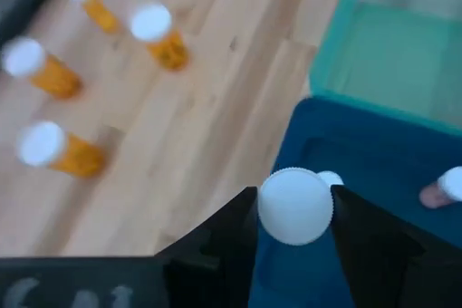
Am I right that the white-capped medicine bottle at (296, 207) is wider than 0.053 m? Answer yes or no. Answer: No.
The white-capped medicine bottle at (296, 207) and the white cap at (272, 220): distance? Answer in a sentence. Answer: From the white-capped medicine bottle at (296, 207) to the white cap at (272, 220) it is 0.008 m.
